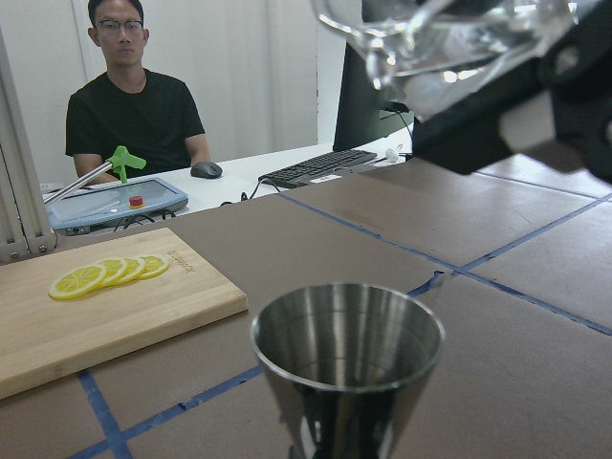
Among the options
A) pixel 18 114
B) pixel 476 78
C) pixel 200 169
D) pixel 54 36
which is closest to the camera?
pixel 476 78

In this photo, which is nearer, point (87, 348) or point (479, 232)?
point (87, 348)

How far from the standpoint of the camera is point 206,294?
1.490ft

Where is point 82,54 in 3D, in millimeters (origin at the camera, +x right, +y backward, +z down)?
(-1122, -2222, -888)

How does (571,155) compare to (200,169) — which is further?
(200,169)

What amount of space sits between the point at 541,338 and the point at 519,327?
2.2 centimetres

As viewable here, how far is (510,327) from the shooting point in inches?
16.49

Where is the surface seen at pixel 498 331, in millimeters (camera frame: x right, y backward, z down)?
(179, -415, 93)

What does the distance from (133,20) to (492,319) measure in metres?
1.579

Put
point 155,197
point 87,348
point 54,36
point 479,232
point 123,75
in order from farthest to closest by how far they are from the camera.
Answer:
1. point 54,36
2. point 123,75
3. point 155,197
4. point 479,232
5. point 87,348

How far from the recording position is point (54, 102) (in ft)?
7.256

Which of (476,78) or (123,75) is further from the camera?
(123,75)

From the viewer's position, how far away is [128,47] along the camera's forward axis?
1.540 m

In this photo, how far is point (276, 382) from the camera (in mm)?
176

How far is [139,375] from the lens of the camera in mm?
369

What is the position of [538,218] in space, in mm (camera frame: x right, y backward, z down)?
(355, -679, -21)

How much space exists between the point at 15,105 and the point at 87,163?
115.8 cm

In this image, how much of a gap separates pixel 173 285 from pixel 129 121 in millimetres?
1346

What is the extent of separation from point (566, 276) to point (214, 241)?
443mm

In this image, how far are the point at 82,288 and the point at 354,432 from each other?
378 millimetres

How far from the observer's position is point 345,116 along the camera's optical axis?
0.948 m

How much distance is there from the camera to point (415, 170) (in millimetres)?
949

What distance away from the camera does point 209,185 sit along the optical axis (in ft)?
4.067
